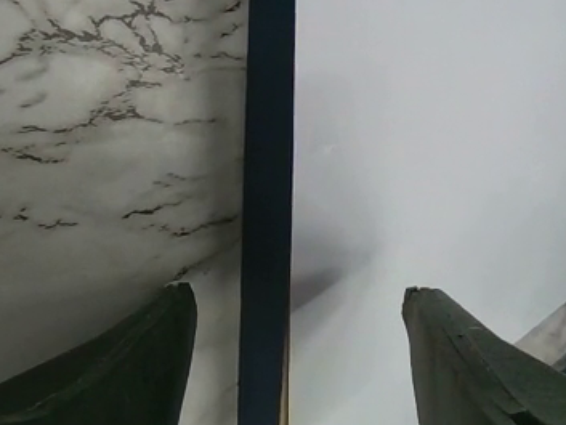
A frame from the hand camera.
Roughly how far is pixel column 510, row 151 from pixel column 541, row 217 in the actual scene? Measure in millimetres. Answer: 53 millimetres.
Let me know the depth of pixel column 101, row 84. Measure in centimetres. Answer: 12.1 centimetres.
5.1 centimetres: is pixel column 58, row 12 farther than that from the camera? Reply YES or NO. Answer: YES.
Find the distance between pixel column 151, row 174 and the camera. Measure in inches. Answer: 5.3 inches.
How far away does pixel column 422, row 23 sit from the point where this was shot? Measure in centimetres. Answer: 17.0 centimetres.
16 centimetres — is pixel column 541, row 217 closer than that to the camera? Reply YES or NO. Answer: NO.
